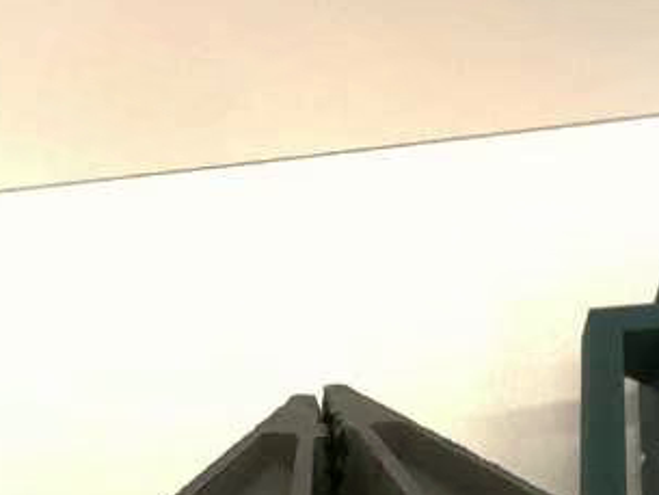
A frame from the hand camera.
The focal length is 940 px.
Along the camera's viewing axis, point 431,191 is 61.7 cm out.
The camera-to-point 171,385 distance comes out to 50.8 cm.
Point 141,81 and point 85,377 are 19.5 cm apart.
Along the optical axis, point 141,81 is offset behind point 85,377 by 7.8 cm.
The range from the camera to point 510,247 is 57.9 cm.
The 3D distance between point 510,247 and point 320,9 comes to 18.5 cm.
